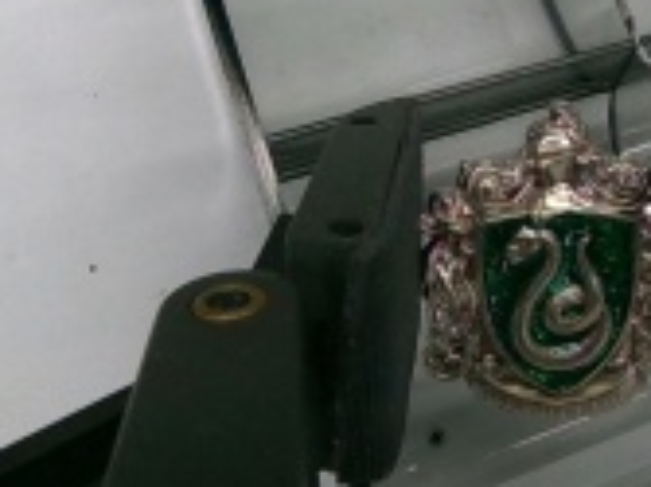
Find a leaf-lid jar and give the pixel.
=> leaf-lid jar not visible
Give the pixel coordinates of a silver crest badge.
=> (559, 286)
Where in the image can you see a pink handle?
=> not in the image
